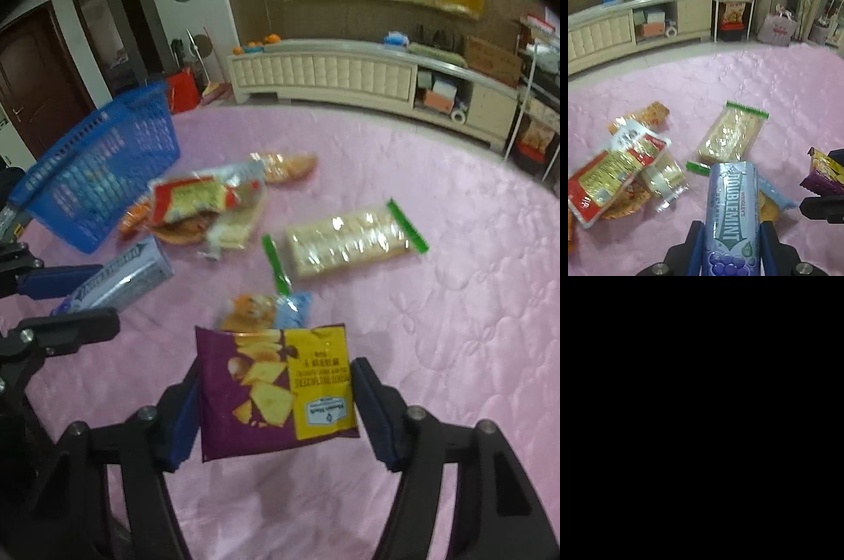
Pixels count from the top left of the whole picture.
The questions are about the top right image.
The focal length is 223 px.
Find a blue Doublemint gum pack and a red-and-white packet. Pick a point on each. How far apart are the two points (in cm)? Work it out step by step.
Blue Doublemint gum pack: at (732, 226), depth: about 11.1 cm
Red-and-white packet: at (611, 175), depth: about 21.9 cm
Difference across the image: about 13.3 cm
Depth difference = 21.9 - 11.1 = 10.8 cm
Distance = sqrt(difference across the image^2 + depth difference^2) = sqrt(13.3^2 + 10.8^2) = 17.1 cm
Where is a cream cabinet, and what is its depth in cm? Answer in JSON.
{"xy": [589, 38], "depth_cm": 99.9}
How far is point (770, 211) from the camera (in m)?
0.212
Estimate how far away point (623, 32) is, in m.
1.110
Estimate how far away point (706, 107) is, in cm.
33.2
